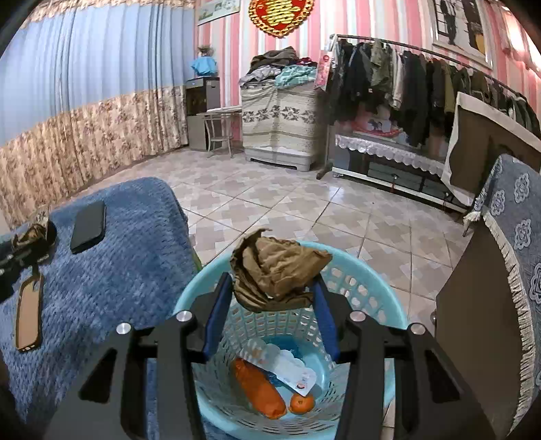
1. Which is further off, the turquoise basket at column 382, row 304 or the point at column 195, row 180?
The farther one is the point at column 195, row 180.
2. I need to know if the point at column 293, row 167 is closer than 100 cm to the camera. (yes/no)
no
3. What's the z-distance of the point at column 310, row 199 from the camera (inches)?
It's about 59 in away.
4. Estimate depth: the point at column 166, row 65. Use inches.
The camera is 79 in from the point at column 166, row 65.
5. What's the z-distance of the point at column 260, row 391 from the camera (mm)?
Maybe 274 mm.
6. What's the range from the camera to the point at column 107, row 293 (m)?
0.20 m or so.
